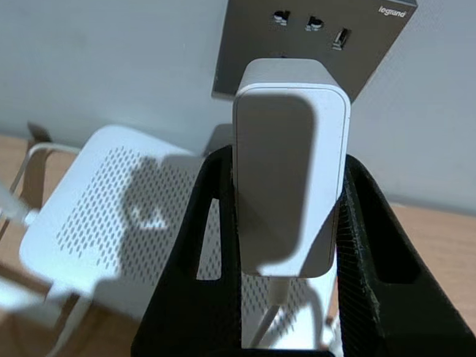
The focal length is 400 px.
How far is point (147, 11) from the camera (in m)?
0.206
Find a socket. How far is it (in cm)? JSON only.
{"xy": [304, 13], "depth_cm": 20.2}
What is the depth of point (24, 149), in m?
0.313
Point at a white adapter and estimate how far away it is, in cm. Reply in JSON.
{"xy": [293, 106], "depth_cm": 9.5}
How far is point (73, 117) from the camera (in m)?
0.281
